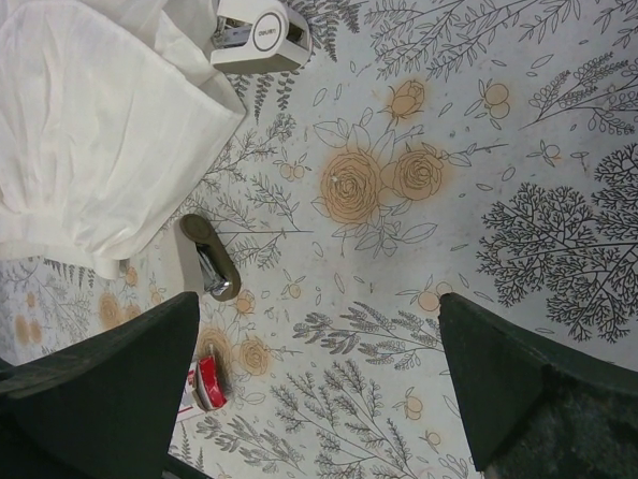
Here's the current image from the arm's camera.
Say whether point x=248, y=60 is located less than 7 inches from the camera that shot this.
no
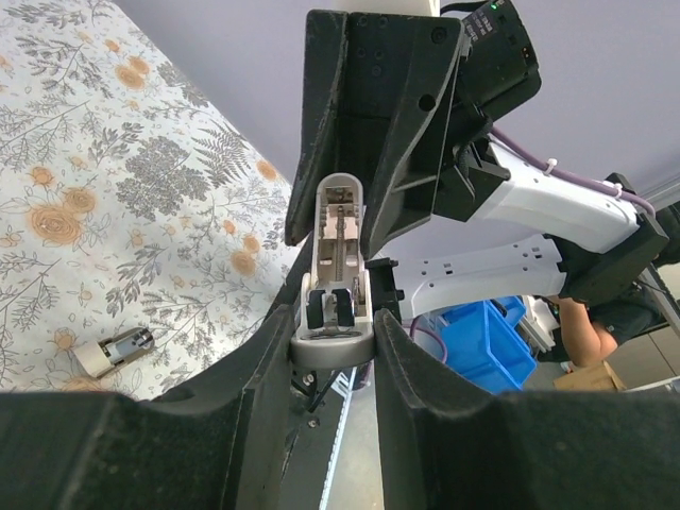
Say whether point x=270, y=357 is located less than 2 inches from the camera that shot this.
no
